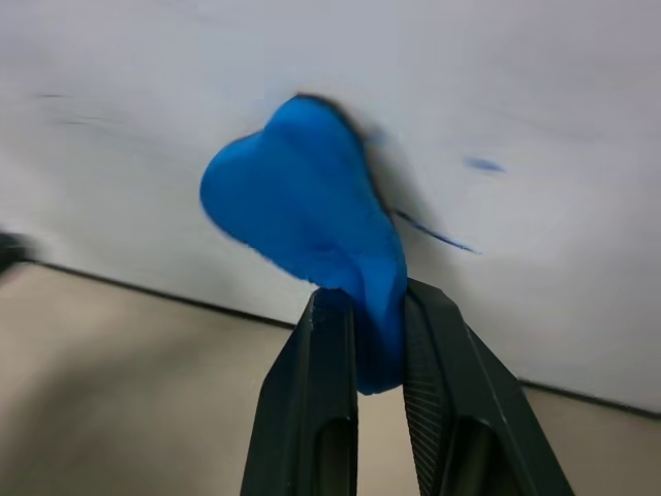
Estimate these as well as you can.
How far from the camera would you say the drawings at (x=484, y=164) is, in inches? approx. 3.5 in
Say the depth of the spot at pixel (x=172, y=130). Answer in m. approx. 0.100 m
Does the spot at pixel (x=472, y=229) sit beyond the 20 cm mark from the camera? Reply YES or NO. NO
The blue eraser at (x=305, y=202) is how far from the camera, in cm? approx. 8.5 cm
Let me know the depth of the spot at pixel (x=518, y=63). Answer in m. approx. 0.071 m
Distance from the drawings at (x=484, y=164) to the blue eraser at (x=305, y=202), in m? approx. 0.040 m
